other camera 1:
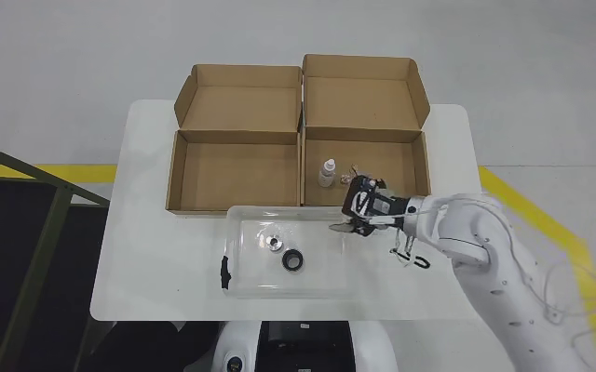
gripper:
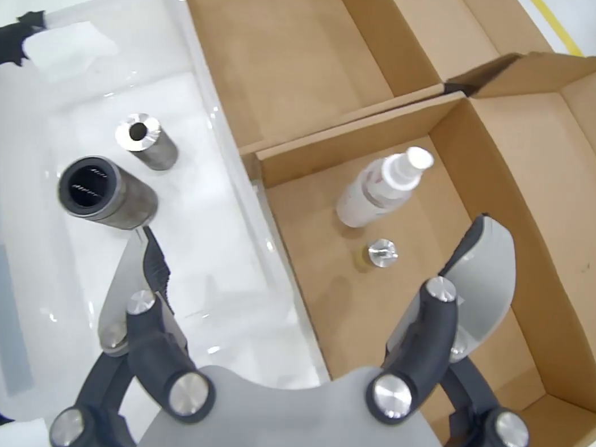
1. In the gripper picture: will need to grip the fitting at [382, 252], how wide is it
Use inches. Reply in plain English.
It measures about 1.1 in.
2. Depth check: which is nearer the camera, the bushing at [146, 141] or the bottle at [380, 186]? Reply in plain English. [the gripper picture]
The bottle.
